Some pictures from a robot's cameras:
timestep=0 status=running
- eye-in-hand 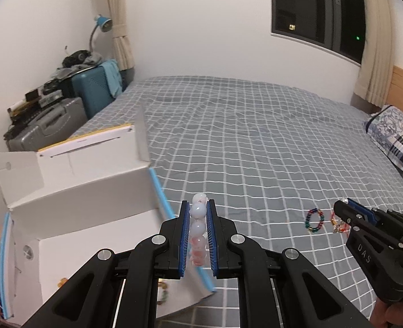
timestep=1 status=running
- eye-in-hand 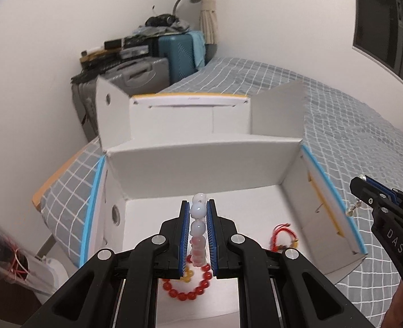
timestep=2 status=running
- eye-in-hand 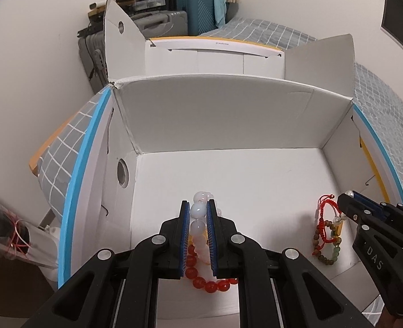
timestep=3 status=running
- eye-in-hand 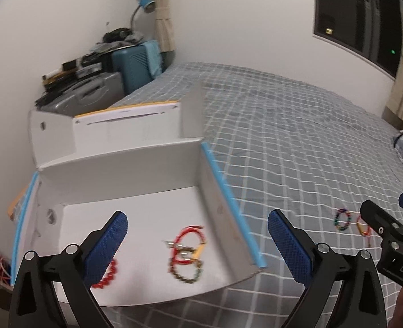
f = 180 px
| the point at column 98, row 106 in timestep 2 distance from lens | 13.0 cm |
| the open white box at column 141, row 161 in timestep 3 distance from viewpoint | 29.7 cm |
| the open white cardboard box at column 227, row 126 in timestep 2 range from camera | 22.0 cm |
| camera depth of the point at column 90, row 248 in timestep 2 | 9.4 cm |
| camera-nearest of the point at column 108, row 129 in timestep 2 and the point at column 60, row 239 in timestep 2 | the point at column 60, row 239 in timestep 2 |
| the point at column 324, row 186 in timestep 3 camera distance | 38.6 cm |
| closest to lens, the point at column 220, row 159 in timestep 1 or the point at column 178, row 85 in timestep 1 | the point at column 220, row 159 in timestep 1 |
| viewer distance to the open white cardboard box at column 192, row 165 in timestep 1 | 27.5 cm |
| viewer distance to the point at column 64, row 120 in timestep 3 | 36.5 cm |
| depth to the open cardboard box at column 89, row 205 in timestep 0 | 27.9 cm |
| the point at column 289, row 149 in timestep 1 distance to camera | 28.8 cm |
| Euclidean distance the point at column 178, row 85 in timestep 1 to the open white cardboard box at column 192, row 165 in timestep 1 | 62.9 cm |
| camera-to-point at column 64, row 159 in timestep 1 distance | 67.9 cm |
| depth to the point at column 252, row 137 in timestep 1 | 27.9 cm |
